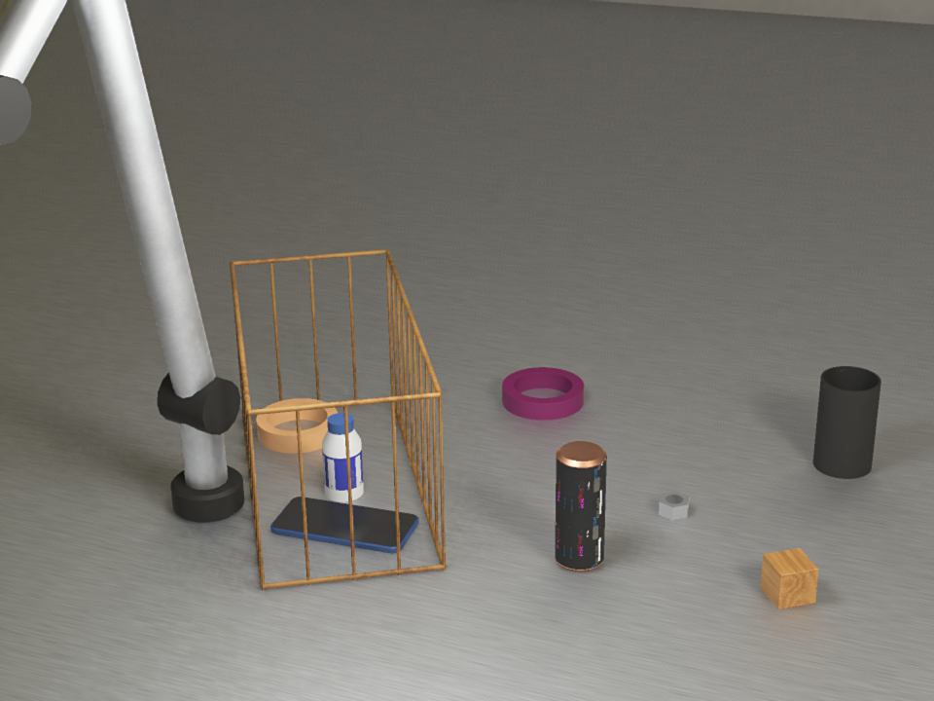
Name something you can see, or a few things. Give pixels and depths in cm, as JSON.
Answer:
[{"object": "phone", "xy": [337, 527], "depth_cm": 173.0}, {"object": "bottle", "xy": [338, 460], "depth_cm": 177.3}]

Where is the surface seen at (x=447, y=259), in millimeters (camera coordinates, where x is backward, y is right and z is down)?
(-2480, -32, -146)

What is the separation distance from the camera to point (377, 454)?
1899 mm

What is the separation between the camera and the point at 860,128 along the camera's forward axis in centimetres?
309.3

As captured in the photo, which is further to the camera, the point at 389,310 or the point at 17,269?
the point at 17,269

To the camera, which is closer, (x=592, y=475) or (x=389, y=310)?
(x=592, y=475)

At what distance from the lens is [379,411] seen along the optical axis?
200.2 centimetres

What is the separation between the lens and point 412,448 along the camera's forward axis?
1.853 m

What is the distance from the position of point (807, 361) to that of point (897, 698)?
2.416 ft

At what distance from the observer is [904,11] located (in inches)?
153.10

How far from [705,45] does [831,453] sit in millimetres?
2081

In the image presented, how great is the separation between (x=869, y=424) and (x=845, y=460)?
5.1 cm

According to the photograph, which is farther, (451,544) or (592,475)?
(451,544)

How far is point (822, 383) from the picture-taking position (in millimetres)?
1808

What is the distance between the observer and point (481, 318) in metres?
2.266

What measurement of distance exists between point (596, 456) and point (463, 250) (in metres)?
0.953

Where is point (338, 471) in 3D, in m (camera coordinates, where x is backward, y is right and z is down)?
(-1.780, -0.148, 0.139)

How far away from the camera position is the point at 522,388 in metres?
2.046
